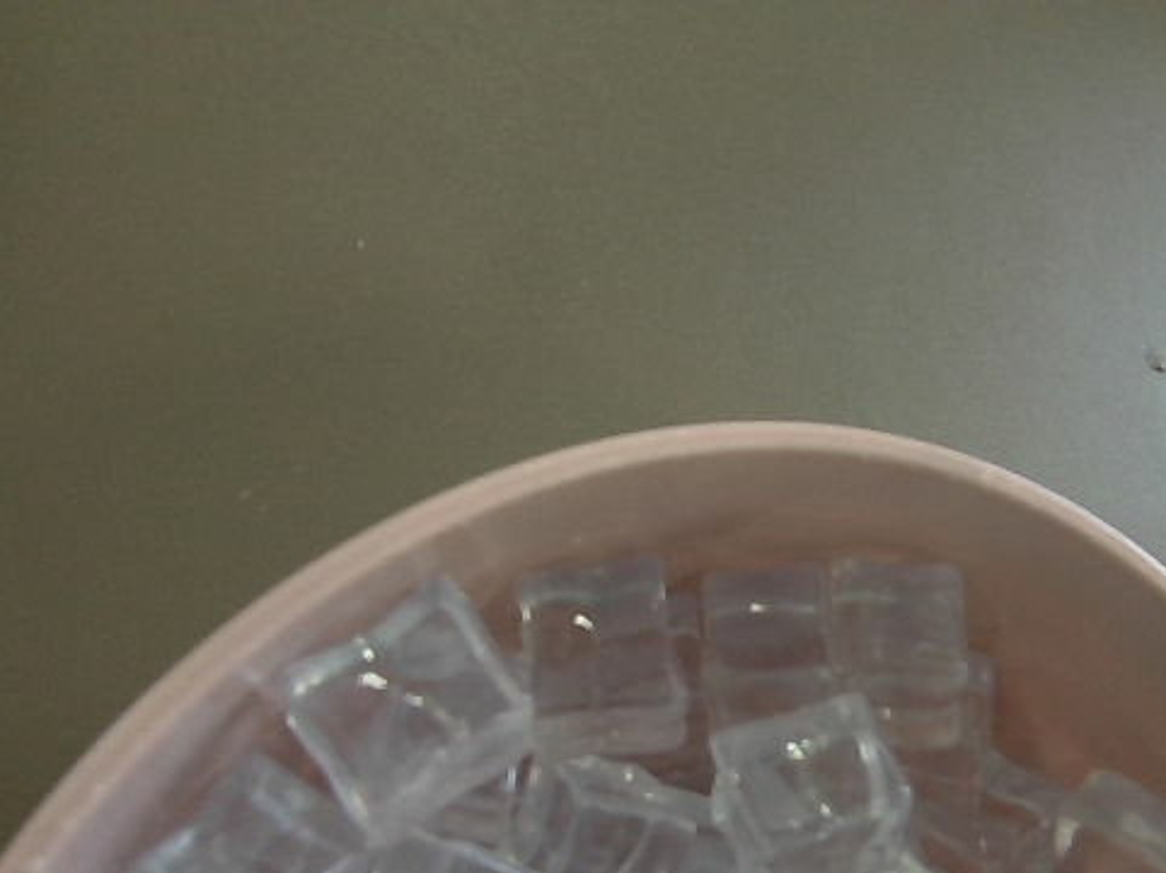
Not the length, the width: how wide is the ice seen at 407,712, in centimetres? roughly 2.5cm
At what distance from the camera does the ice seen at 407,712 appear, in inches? roughly 5.5in
